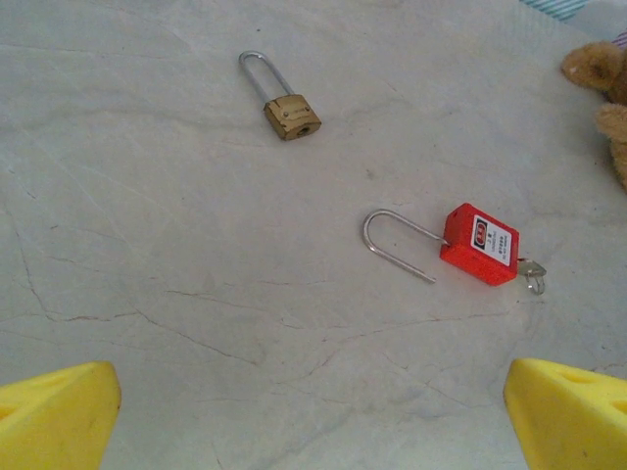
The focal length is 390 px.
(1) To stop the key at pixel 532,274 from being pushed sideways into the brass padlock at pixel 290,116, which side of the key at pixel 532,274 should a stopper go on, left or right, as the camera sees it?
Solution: Left.
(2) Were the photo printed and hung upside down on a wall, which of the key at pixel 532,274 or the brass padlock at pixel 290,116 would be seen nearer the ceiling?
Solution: The key.
